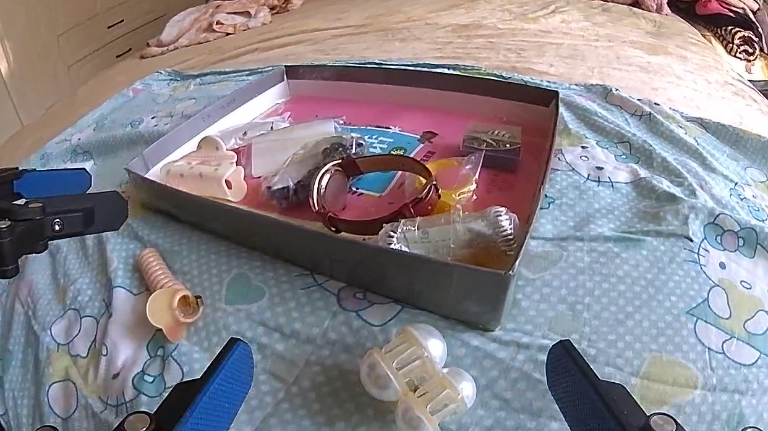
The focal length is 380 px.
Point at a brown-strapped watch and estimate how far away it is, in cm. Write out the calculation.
Location: (332, 184)
Opposite edges: (309, 200), (439, 190)
Apparent span = sqrt((439 - 309)^2 + (200 - 190)^2) = 130 px
Actual span ≈ 7.5 cm
Depth = focal length * actual span / apparent span = 380 * 7.5 / 130 = 21.9 cm
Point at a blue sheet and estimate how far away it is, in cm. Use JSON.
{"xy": [713, 270], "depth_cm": 17.4}
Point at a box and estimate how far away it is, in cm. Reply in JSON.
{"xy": [476, 296], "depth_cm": 16.3}
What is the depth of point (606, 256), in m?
0.20
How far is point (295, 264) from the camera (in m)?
0.21
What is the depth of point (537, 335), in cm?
16.8
